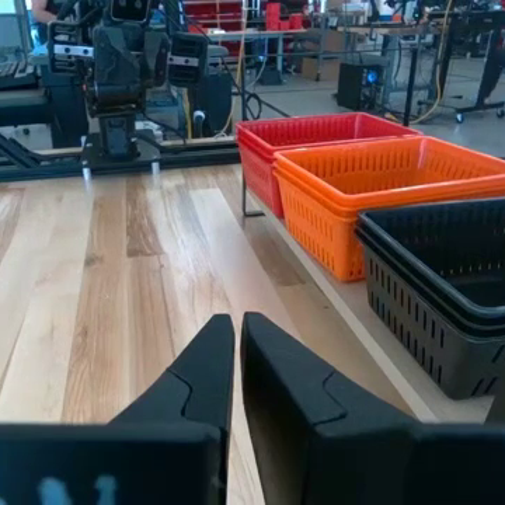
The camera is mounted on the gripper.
how far is the red basket at pixel column 310, row 128 away from the gripper tips
Use meters.
The gap is 0.446 m.

how far is the orange basket at pixel column 371, row 180 away from the gripper tips
Use meters.
The gap is 0.376 m.

